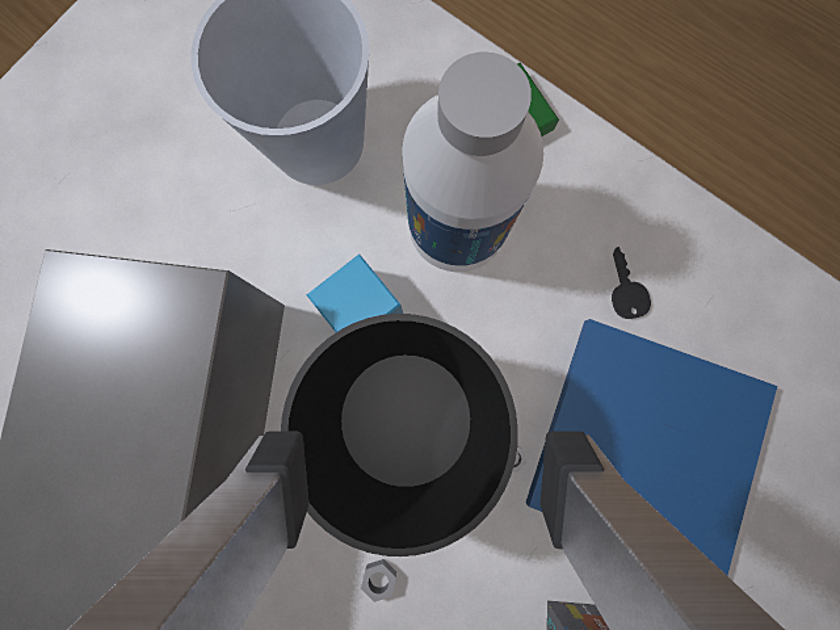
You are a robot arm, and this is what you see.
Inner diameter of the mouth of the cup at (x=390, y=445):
3 in
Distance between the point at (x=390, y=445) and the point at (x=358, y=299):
3 in
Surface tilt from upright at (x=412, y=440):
90°
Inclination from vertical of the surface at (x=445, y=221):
1°
